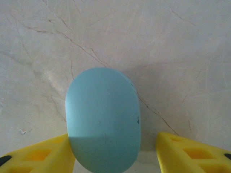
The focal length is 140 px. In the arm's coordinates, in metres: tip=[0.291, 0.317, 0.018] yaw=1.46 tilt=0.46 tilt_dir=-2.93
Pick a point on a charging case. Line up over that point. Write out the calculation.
Charging case: pixel (103, 122)
Where the gripper would land: (115, 140)
Error right in the picture ≈ -0.004 m
Error up in the picture ≈ 0.018 m
Picture right, in the arm's axes = (cos(yaw), sin(yaw)) = (cos(1.46), sin(1.46)) = (0.111, 0.994)
Picture up, in the arm's axes = (-sin(yaw), cos(yaw)) = (-0.994, 0.111)
Move = error right × picture right + error up × picture up = -0.004 × (0.111, 0.994) + 0.018 × (-0.994, 0.111) = (-0.018, -0.002) m
Target = tip + move = (0.291, 0.317) + (-0.018, -0.002) = (0.273, 0.315) m
Length of the move = √((-0.018)² + (-0.002)²) = 0.018 m
Lined up to begin with (within 0.02 m)? 0.018 < 0.02, so yes
